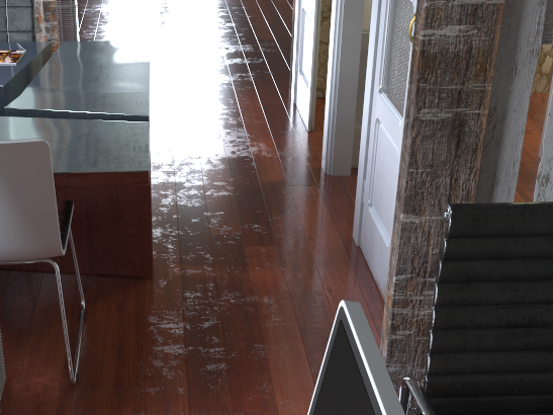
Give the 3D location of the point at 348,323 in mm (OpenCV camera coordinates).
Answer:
(91, 149, 1160)

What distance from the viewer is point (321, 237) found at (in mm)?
4055

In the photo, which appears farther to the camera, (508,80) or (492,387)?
(508,80)

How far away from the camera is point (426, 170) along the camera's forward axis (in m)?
2.21

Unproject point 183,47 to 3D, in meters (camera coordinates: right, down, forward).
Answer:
(-0.72, -1.24, 6.91)

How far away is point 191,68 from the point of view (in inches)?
252

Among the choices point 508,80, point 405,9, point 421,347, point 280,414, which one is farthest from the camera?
point 405,9

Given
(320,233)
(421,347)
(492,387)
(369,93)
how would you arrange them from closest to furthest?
(492,387)
(421,347)
(369,93)
(320,233)

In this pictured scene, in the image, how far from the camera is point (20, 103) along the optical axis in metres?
3.59

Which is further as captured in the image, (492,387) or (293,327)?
(293,327)

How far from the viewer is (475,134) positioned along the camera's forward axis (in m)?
2.19

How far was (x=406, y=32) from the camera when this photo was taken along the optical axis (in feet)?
10.7

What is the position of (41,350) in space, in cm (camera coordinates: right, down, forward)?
(-84, 52, 315)

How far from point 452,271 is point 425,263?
343mm

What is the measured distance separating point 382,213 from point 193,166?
1447 millimetres

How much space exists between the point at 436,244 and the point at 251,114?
334cm

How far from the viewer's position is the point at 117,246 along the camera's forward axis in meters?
3.60

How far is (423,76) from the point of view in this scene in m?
2.11

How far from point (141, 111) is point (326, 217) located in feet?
3.71

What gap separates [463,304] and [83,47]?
293cm

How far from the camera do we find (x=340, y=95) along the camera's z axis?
452 centimetres

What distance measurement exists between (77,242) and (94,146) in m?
0.57
